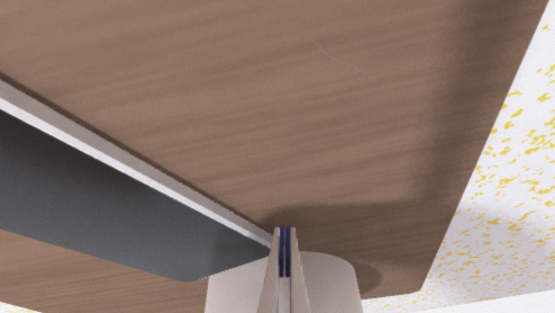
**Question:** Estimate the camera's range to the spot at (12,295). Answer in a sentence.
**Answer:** The z-distance from the camera to the spot at (12,295) is 21.2 cm.

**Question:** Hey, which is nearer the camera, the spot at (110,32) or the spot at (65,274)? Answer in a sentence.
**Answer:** Depth-wise, of the spot at (110,32) and the spot at (65,274), the nearer is the spot at (110,32).

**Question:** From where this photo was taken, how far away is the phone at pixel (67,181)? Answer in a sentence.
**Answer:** Relative to the camera, the phone at pixel (67,181) sits at a depth of 10.0 cm.

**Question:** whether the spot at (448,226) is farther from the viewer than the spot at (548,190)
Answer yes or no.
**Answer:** yes

